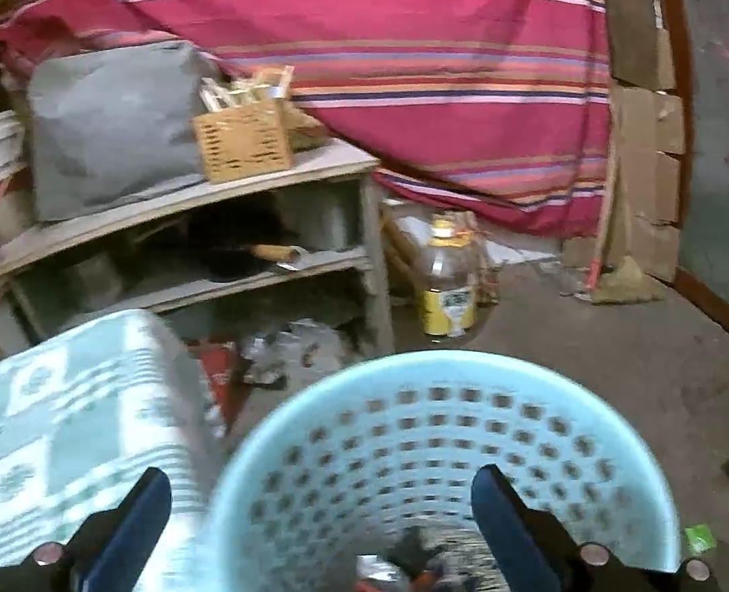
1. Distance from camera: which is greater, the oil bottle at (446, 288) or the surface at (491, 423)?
The oil bottle at (446, 288).
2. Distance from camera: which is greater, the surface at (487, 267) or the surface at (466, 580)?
The surface at (487, 267).
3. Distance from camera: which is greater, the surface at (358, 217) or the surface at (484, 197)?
The surface at (484, 197).
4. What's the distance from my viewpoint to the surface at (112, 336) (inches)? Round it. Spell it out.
Fifteen inches.
